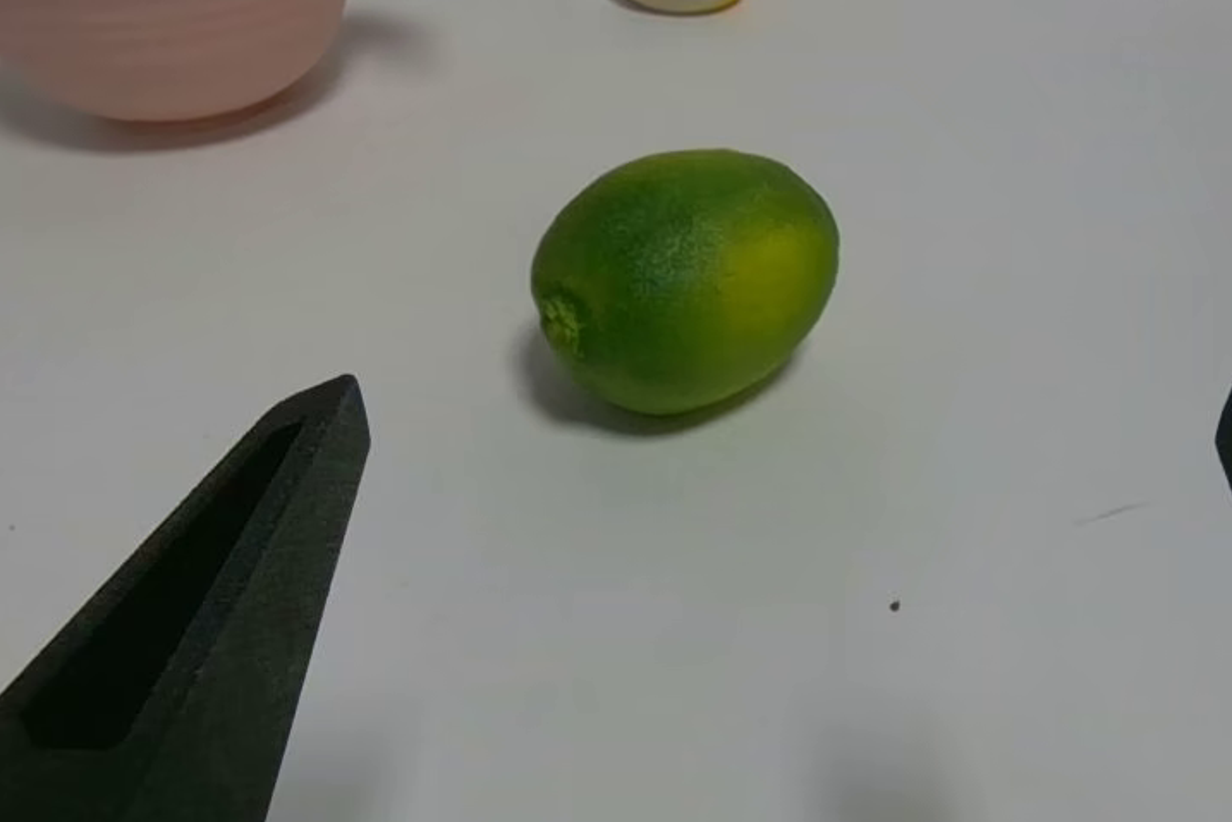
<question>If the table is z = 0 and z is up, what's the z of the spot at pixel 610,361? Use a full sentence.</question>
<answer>Measured up from the table, the spot at pixel 610,361 is at 2.9 cm.</answer>
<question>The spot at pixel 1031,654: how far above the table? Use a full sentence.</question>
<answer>Relative to the table, the height of the spot at pixel 1031,654 is 0.0 cm.</answer>
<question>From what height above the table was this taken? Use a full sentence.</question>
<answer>The camera is 18.9 cm above the table.</answer>
